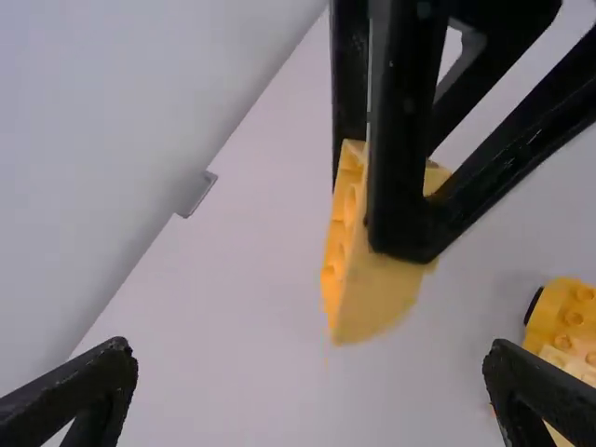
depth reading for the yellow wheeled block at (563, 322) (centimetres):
20.9
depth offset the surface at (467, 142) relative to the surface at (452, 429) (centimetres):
8.9
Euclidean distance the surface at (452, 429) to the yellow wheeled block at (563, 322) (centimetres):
9.4
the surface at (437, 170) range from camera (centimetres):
7.6
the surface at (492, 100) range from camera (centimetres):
32.5
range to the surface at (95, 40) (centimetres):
35.2
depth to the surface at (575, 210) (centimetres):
25.3
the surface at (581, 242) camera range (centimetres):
24.3
